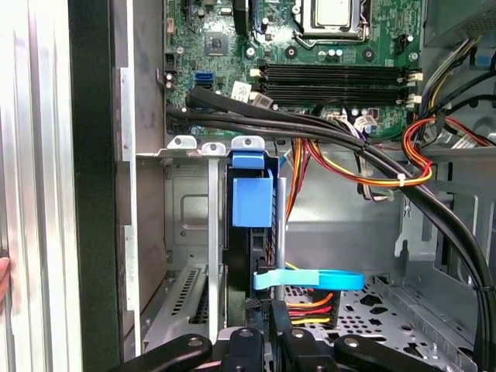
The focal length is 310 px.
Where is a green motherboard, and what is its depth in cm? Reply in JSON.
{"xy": [202, 40], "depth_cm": 28.8}
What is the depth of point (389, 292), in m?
0.284
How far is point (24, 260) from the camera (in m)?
0.320
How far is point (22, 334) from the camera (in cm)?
32.4
